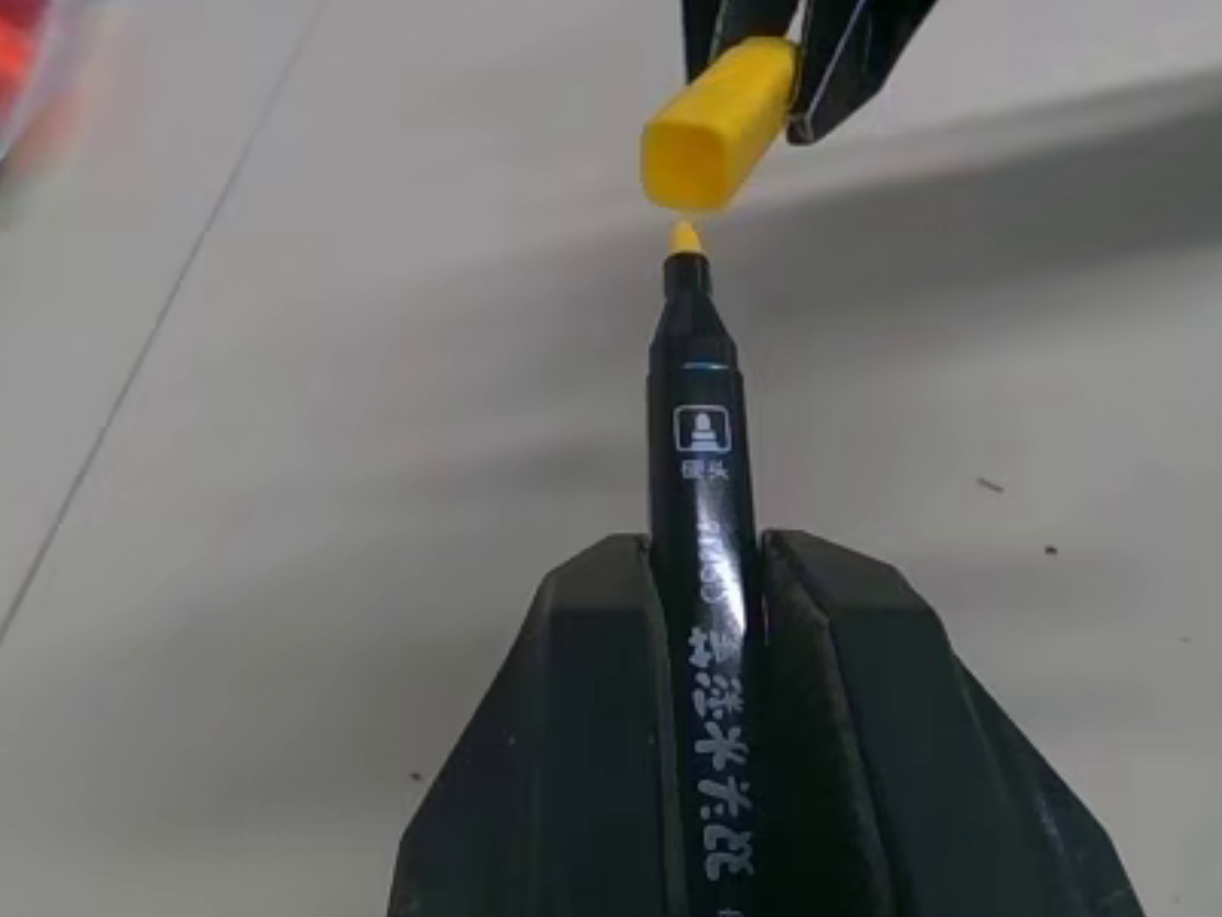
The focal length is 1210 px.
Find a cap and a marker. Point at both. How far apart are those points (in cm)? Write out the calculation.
Cap: pixel (717, 120), depth ~ 12.4 cm
Marker: pixel (699, 629), depth ~ 8.7 cm
Gap in the image plane ~ 4.8 cm
Depth gap = 12.4 - 8.7 = 3.7 cm
Total distance = sqrt(gap in the image plane**2 + depth gap**2) = sqrt(4.8**2 + 3.7**2) = 6.1 cm
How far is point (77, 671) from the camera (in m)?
0.251
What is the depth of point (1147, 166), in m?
0.289
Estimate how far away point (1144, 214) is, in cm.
27.4
